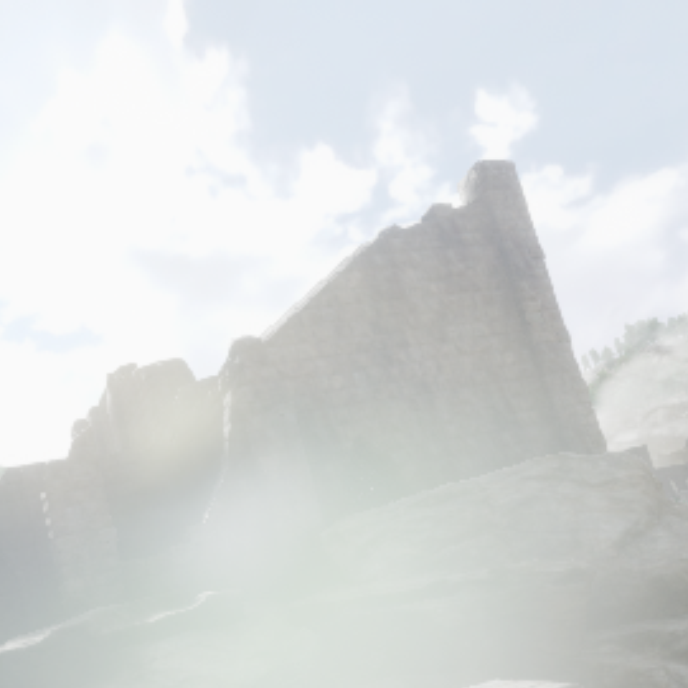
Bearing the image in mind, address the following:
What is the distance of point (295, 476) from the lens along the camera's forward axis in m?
20.4

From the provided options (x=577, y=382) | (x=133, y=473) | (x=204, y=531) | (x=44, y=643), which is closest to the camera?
(x=44, y=643)

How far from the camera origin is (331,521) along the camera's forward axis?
67.9ft

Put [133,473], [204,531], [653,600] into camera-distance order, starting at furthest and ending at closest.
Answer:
[133,473] → [204,531] → [653,600]

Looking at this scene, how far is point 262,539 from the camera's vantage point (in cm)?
1964

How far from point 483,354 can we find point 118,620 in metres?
13.8

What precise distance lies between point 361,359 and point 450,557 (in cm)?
746

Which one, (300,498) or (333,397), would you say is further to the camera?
(333,397)

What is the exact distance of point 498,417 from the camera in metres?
24.3

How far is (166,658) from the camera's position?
1419 cm

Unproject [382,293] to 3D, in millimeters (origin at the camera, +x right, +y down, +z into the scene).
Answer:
(904, -1206, 24193)

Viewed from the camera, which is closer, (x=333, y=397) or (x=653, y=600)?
(x=653, y=600)

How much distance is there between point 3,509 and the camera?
71.4 ft

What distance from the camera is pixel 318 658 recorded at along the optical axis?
14804 millimetres

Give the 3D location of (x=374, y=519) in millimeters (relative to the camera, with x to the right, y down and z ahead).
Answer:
(630, 4166, 18700)

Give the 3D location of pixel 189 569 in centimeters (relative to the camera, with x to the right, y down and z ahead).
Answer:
(-371, 547, 1849)

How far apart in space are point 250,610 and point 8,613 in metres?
8.47

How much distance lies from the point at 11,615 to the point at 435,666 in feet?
42.7

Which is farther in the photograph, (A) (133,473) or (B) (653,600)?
(A) (133,473)

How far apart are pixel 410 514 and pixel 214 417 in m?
7.63

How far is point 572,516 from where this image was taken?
17.3 metres

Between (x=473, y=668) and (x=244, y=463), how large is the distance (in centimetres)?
834

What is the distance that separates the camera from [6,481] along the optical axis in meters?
22.1
